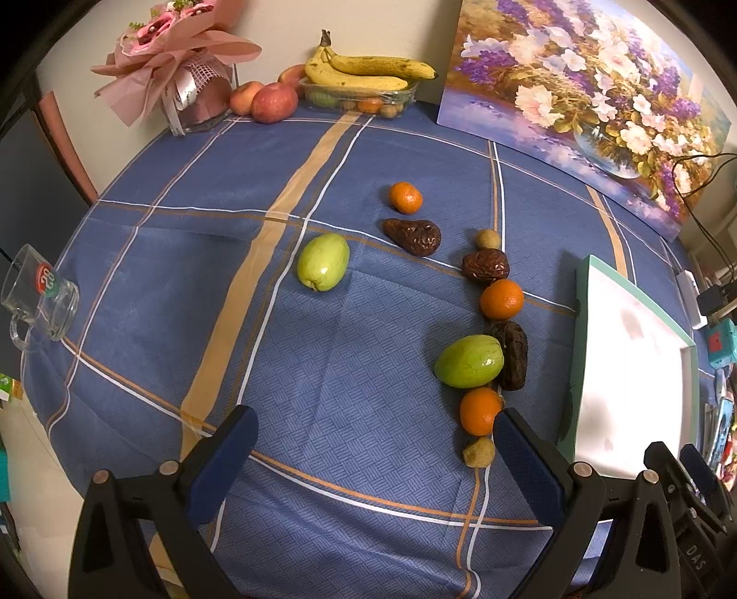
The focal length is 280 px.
true width of the green fruit located at (469, 362) ... 35 millimeters
the green fruit located at (469, 362) z-depth ... 183 millimeters
